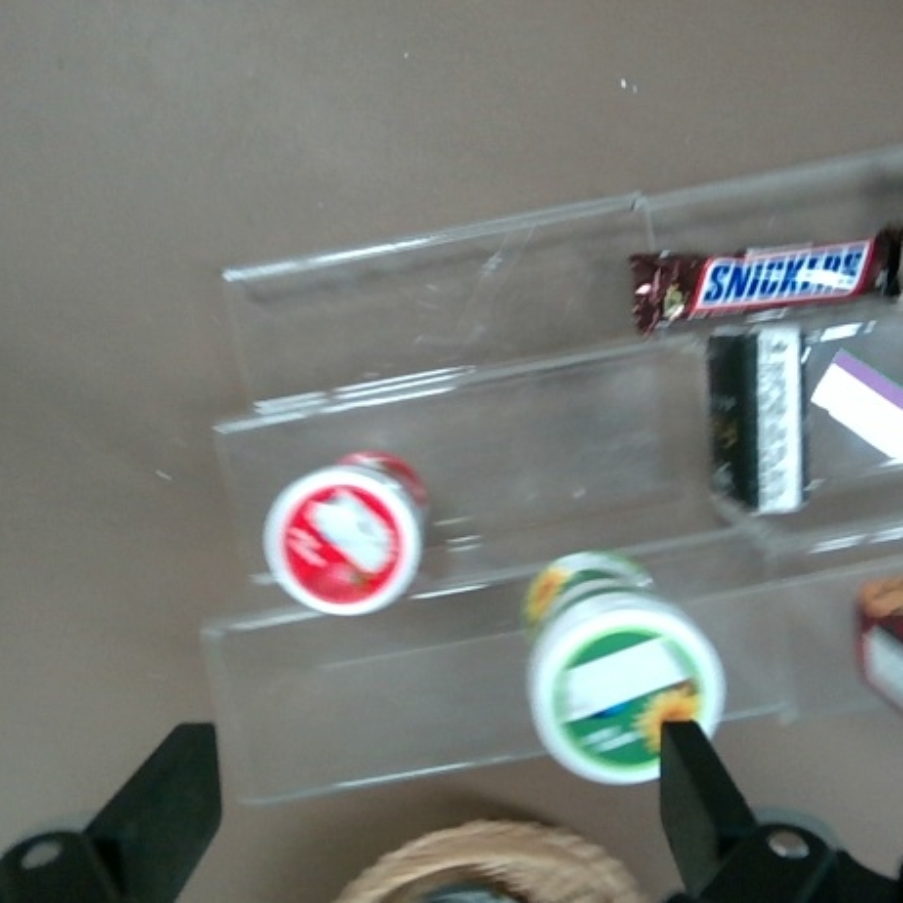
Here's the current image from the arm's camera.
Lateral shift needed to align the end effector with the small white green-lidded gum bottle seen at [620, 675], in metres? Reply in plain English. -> Compared with the fingertips, the small white green-lidded gum bottle seen at [620, 675] sits off to the side by 0.048 metres right.
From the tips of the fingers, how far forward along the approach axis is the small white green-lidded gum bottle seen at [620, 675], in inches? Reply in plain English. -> The forward distance from the fingertips along the gripper's pointing direction to the small white green-lidded gum bottle seen at [620, 675] is 2.7 inches.
